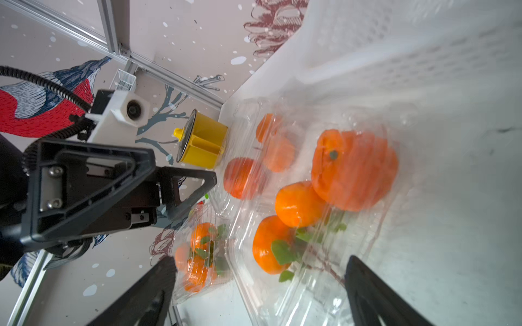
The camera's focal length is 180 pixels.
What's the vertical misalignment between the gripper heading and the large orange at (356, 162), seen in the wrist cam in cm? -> Up: 1.8 cm.
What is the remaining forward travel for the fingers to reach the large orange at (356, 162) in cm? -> Around 7.5 cm.
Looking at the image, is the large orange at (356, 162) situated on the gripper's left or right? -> Right.
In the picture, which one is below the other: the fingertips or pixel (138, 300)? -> Pixel (138, 300).
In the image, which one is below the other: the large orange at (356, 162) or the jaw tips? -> The jaw tips.
